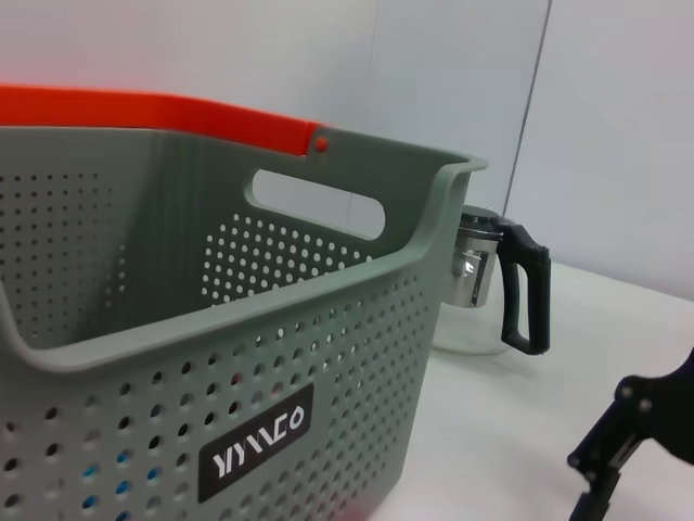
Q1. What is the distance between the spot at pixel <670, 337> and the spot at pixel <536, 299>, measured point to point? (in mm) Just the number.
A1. 267

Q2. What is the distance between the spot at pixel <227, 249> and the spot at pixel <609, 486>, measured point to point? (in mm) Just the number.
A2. 284

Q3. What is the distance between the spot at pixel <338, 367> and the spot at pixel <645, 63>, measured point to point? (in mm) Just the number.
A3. 769

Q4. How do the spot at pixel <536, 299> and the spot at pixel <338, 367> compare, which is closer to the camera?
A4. spot at pixel <338, 367>

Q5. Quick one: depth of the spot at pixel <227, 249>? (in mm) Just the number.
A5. 471

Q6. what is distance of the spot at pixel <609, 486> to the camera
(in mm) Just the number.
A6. 356

